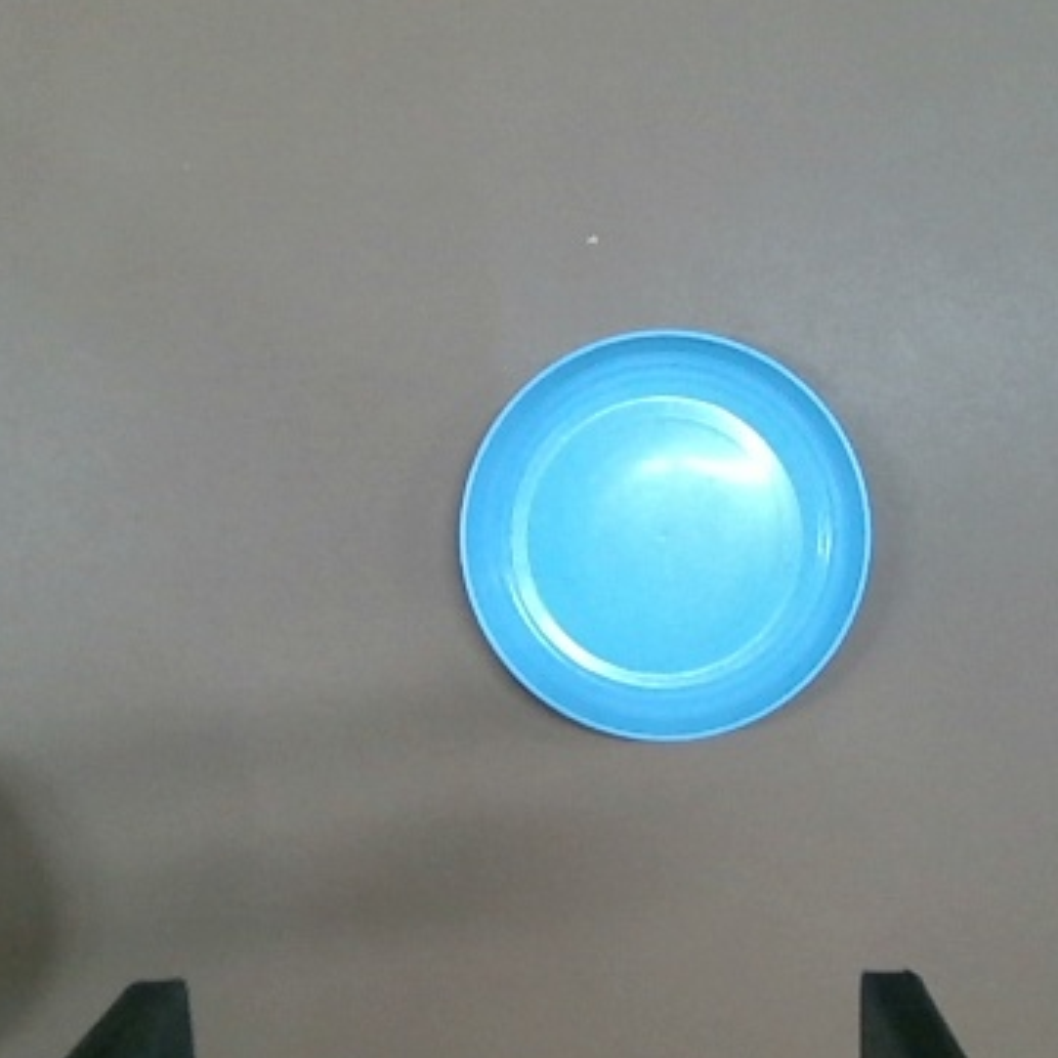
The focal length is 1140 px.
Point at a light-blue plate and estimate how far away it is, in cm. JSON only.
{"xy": [663, 526], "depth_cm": 55.8}
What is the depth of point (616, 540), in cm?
56.0
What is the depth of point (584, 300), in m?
0.56
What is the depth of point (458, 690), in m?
0.58
